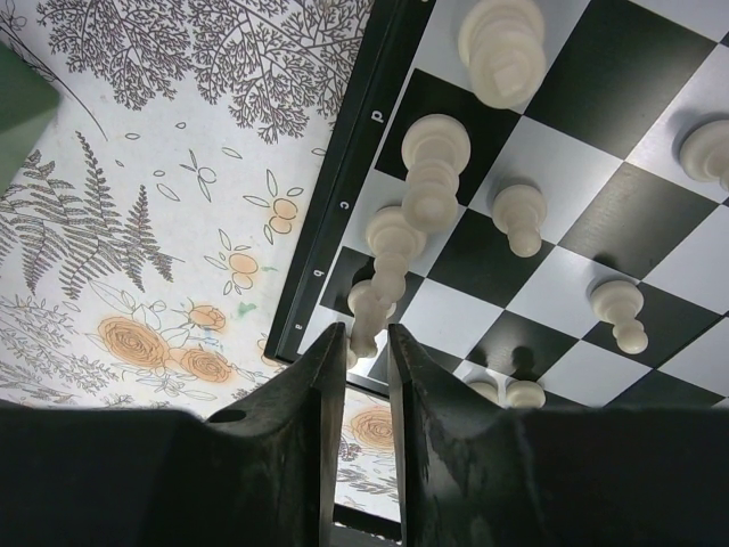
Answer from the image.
If we cropped this photo down to only its left half, would the part of the board at x=639, y=71 still be in it?
no
Suppose a hand presses on the camera-view left side of the cream-white pawn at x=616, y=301 and shoves it sideways; will the cream-white pawn go away from the gripper or toward the gripper?
away from the gripper
